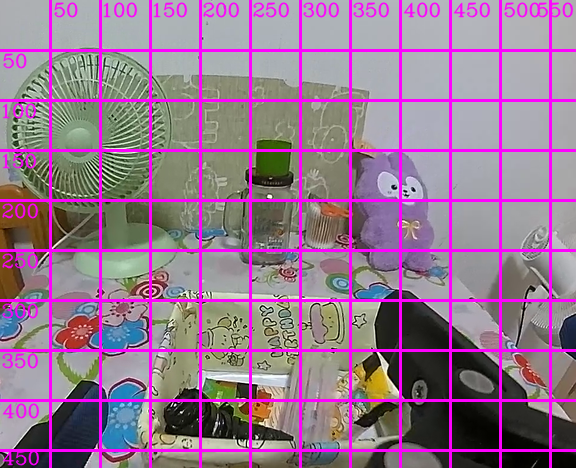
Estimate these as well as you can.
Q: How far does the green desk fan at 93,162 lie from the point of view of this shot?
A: 378 millimeters
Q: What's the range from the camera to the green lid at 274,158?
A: 515 millimeters
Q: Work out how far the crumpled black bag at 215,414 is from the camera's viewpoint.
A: 214 millimeters
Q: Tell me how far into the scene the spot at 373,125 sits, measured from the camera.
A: 649 millimeters
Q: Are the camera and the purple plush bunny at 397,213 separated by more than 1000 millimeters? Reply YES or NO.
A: NO
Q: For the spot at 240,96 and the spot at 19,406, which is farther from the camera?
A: the spot at 240,96
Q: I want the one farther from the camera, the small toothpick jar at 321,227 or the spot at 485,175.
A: the spot at 485,175
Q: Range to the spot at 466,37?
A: 595 millimeters
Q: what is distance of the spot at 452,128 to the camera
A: 671 millimeters
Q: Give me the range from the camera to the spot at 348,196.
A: 697 millimeters
